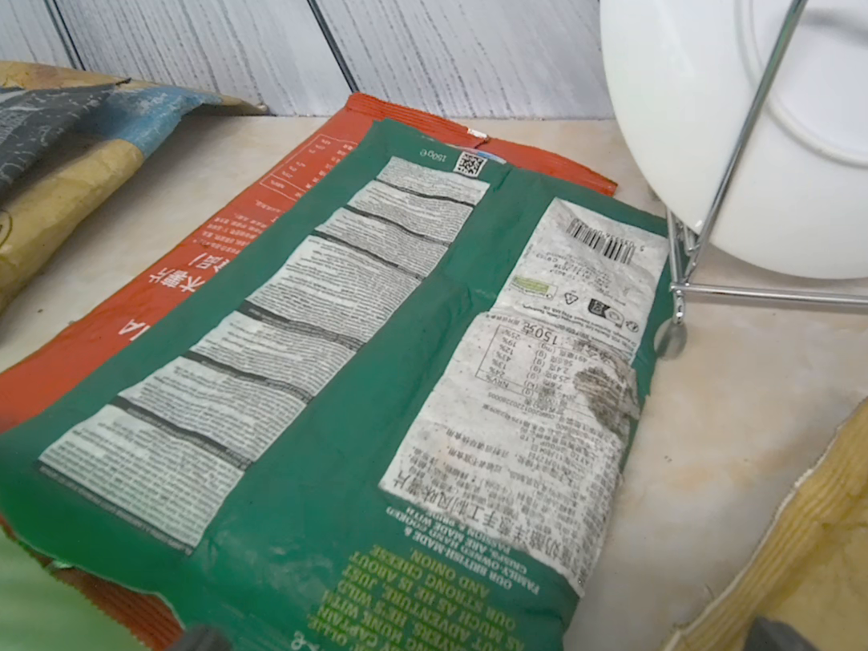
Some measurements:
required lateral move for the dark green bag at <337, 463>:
left
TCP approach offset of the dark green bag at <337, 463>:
7.3cm
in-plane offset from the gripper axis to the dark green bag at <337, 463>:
left 5.0cm and down 2.6cm
